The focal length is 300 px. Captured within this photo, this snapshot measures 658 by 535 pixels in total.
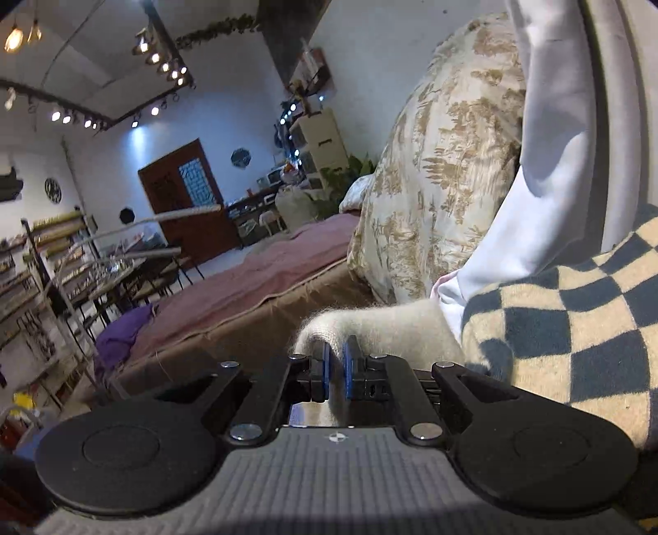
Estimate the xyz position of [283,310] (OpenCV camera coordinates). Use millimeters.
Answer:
(-177, 147, 1002)

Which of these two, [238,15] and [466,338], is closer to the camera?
[466,338]

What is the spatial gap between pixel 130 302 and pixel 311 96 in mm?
2959

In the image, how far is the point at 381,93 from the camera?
1.49 m

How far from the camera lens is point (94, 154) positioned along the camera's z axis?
3.88m

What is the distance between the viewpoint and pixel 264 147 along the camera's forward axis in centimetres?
474.9

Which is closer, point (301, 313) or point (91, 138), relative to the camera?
point (301, 313)

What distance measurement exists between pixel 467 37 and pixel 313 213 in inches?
72.72

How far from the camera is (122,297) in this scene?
2.77 m

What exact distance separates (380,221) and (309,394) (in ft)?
2.54

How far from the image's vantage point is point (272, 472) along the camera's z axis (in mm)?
44

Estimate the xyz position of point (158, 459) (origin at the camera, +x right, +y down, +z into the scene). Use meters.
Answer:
(-0.033, 0.036, 0.041)

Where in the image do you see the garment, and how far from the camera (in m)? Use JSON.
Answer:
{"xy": [576, 329], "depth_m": 0.160}

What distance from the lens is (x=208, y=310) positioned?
1040 millimetres

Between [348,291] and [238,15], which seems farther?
[238,15]

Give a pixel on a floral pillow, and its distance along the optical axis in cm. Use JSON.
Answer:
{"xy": [444, 165], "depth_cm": 58.0}

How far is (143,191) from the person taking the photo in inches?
171.97

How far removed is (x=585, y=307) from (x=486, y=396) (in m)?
0.18

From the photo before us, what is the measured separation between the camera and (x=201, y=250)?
15.652 ft

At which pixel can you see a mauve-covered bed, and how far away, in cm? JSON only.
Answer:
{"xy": [255, 280], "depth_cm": 114.3}
